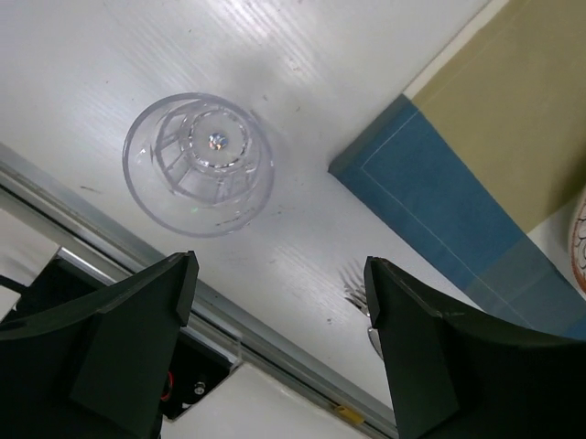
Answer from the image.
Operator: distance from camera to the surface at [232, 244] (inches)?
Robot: about 12.6 in
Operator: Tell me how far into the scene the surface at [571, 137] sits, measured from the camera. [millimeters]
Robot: about 297 mm
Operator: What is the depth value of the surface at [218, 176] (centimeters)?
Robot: about 29.4 cm
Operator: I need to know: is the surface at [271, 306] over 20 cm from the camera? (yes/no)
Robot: yes
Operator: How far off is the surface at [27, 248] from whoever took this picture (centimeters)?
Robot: about 29.9 cm
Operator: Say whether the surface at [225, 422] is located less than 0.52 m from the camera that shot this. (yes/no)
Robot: yes
